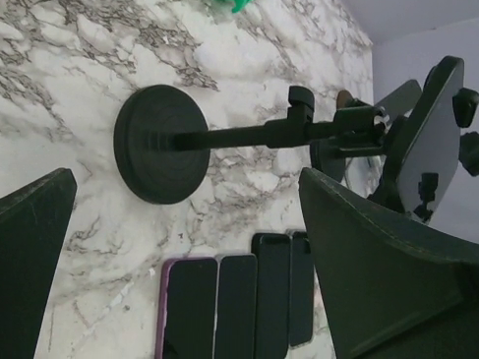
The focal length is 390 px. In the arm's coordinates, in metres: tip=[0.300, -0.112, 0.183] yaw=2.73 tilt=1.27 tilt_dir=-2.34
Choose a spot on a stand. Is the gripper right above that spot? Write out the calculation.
Stand: at (164, 142)
Where the gripper would land: (3, 193)
Gap right in the picture ≈ 0.125 m
Gap up in the picture ≈ 0.051 m
Picture right, in the arm's axes = (cos(yaw), sin(yaw)) = (cos(2.73), sin(2.73)) = (-0.916, 0.400)
Picture up, in the arm's axes = (-sin(yaw), cos(yaw)) = (-0.400, -0.916)
Move = gap right × picture right + gap up × picture up = 0.125 × (-0.916, 0.400) + 0.051 × (-0.400, -0.916) = (-0.135, 0.003) m
New position = tip + move = (0.300, -0.112) + (-0.135, 0.003) = (0.165, -0.109) m
Distance to move = √((-0.135)² + 0.003²) = 0.135 m
Lined up (within 0.02 m)? 0.135 ≥ 0.02, so no
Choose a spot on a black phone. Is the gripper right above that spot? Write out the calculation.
Black phone: at (188, 319)
Where the gripper would land: (3, 193)
Gap right in the picture ≈ 0.178 m
Gap up in the picture ≈ -0.108 m
Picture right, in the arm's axes = (cos(yaw), sin(yaw)) = (cos(2.73), sin(2.73)) = (-0.916, 0.400)
Picture up, in the arm's axes = (-sin(yaw), cos(yaw)) = (-0.400, -0.916)
Move = gap right × picture right + gap up × picture up = 0.178 × (-0.916, 0.400) + (-0.108) × (-0.400, -0.916) = (-0.120, 0.170) m
New position = tip + move = (0.300, -0.112) + (-0.120, 0.170) = (0.180, 0.058) m
Distance to move = √((-0.120)² + 0.170²) = 0.208 m
Lined up (within 0.02 m)? 0.208 ≥ 0.02, so no
